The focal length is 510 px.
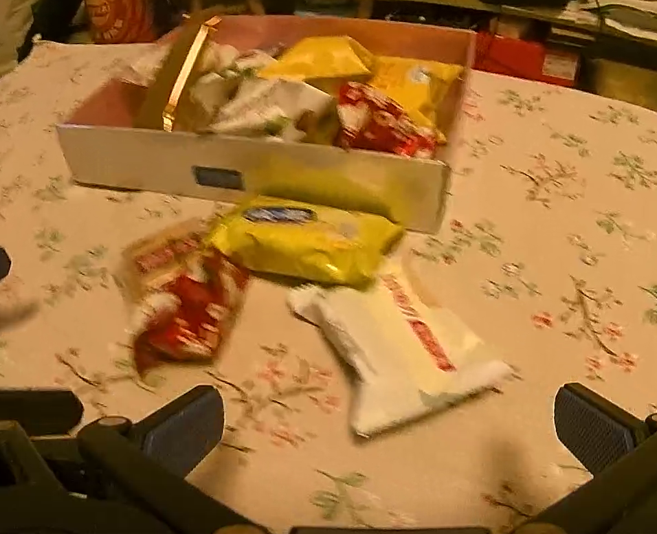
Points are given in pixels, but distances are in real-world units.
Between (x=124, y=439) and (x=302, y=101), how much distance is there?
232mm

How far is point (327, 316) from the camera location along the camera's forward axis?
21.5 centimetres

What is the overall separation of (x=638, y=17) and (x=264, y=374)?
997 millimetres

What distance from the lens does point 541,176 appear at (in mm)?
303

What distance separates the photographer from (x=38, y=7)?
48.77 inches

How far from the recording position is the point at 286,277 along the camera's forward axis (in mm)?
253

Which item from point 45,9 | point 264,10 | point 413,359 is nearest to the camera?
point 413,359

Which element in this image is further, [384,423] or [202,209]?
[202,209]

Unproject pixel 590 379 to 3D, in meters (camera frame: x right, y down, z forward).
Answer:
(0.115, 0.050, 0.201)

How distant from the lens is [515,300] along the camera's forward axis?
0.772 ft

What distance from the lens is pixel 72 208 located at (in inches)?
12.46

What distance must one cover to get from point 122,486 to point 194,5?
135.3 cm

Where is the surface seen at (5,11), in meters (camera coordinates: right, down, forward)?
(-1.097, -0.831, 1.287)

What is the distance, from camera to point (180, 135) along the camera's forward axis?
0.270m

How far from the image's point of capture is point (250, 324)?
0.235 meters

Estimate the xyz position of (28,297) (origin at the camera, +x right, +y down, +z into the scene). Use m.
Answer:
(-0.176, 0.017, 0.261)

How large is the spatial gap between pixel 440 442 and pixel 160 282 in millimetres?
136

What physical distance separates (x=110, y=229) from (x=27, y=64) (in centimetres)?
43.0

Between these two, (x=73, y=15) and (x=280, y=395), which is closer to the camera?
(x=280, y=395)

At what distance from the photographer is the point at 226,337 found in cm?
23.0

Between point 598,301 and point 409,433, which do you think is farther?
point 598,301

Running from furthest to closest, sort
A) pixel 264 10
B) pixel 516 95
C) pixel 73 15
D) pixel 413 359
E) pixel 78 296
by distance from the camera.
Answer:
1. pixel 73 15
2. pixel 264 10
3. pixel 516 95
4. pixel 78 296
5. pixel 413 359
